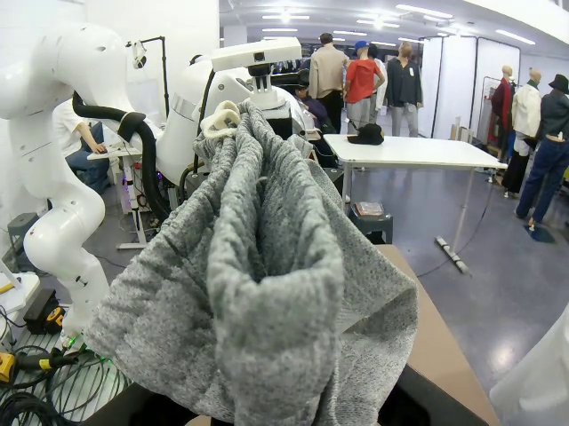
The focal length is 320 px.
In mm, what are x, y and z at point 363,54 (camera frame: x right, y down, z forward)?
(947, -2032, 3464)

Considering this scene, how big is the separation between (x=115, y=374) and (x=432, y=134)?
234.60 inches

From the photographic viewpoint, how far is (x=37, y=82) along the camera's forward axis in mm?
444

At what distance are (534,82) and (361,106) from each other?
2228 mm

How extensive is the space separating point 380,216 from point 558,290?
1.632 meters

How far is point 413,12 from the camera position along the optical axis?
4.503m

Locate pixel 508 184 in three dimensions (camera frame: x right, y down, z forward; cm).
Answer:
(271.2, -46.7, 325.1)

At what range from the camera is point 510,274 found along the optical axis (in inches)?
80.95

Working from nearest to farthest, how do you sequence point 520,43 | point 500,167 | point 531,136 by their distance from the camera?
1. point 500,167
2. point 531,136
3. point 520,43

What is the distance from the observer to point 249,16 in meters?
5.113

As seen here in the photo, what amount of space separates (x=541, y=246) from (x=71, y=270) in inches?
133.18

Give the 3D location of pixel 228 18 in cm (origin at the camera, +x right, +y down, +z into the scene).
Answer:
(-104.6, -383.0, 514.3)

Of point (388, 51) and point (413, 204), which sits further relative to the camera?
point (388, 51)

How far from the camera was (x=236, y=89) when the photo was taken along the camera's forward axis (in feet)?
0.928

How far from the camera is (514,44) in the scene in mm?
3842

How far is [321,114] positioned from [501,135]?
7.936 feet

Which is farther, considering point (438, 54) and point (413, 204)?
point (438, 54)

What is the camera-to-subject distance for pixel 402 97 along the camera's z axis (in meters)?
3.919

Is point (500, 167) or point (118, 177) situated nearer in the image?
point (500, 167)

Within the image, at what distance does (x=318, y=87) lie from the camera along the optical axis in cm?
382.5

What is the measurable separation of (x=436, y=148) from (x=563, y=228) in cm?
219.4

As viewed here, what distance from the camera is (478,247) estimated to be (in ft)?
7.927

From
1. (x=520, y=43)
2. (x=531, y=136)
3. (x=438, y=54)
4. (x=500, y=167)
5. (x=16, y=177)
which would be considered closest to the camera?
(x=500, y=167)
